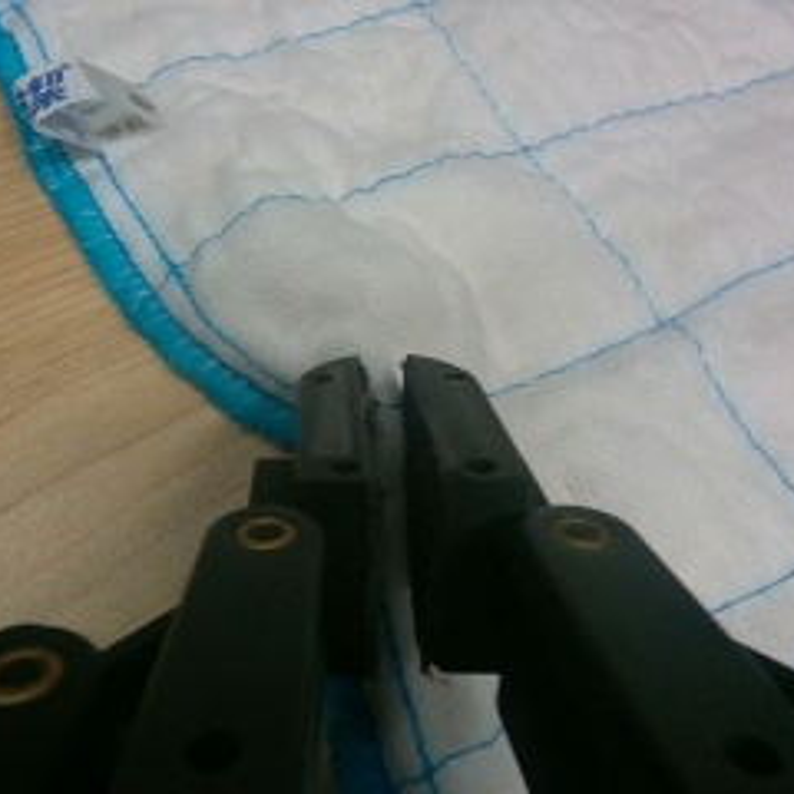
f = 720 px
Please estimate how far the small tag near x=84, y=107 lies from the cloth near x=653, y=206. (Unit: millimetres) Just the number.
114

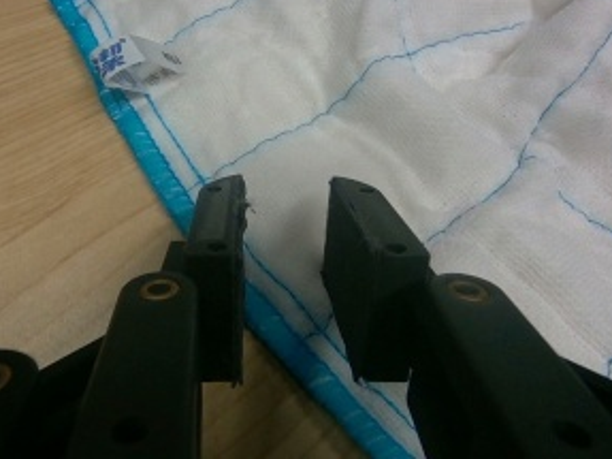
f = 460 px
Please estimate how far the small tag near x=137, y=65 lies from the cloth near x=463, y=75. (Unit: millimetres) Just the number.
100

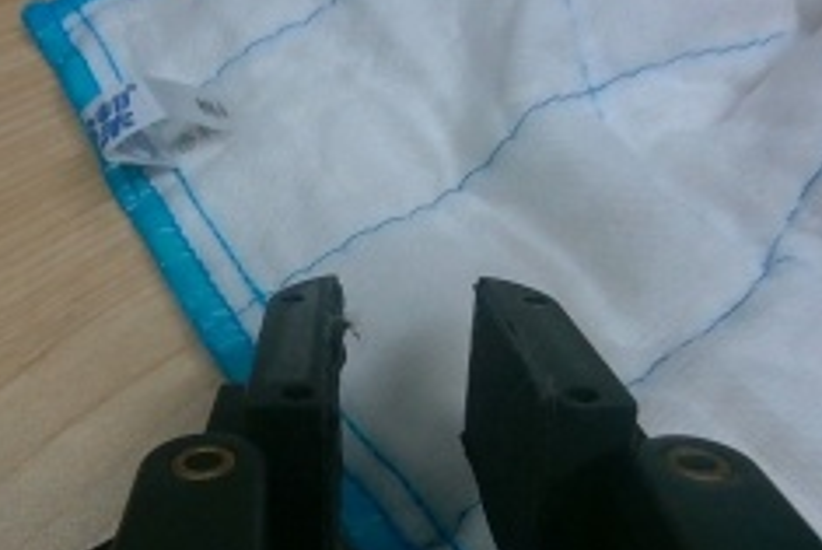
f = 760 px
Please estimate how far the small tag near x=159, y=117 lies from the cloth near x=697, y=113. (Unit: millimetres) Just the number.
102

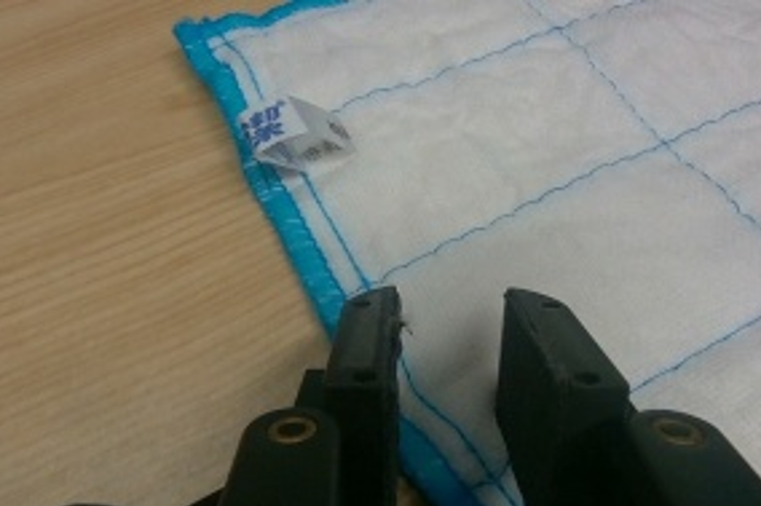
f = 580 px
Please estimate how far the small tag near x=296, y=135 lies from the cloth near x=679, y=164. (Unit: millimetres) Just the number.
91

